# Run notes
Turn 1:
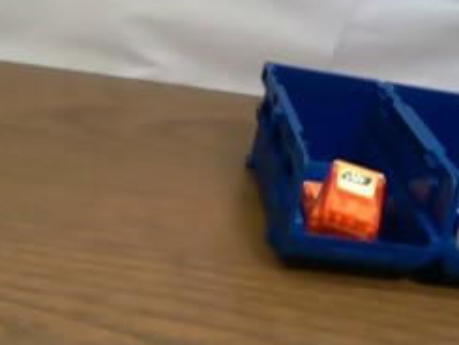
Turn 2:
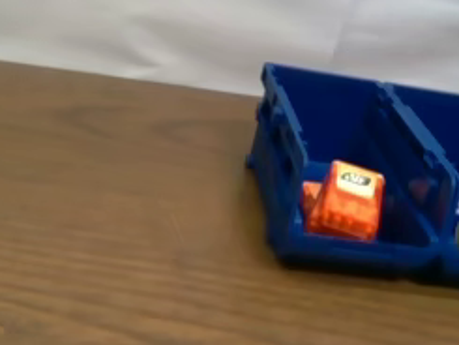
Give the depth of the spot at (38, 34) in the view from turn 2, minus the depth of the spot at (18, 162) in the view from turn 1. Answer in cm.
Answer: 12.9 cm
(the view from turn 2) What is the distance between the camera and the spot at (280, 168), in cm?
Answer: ~41.9 cm
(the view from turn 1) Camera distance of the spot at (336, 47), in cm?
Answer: ~61.3 cm
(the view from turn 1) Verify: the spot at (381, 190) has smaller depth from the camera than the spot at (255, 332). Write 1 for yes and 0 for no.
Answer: 0
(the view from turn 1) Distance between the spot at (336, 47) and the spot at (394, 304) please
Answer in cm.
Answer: ~29.8 cm
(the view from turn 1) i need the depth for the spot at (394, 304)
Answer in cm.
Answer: ~39.8 cm
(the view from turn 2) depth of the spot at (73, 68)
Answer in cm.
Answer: ~59.3 cm
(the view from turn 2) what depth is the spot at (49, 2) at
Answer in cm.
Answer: ~55.4 cm
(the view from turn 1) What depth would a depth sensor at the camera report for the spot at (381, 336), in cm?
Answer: ~36.9 cm
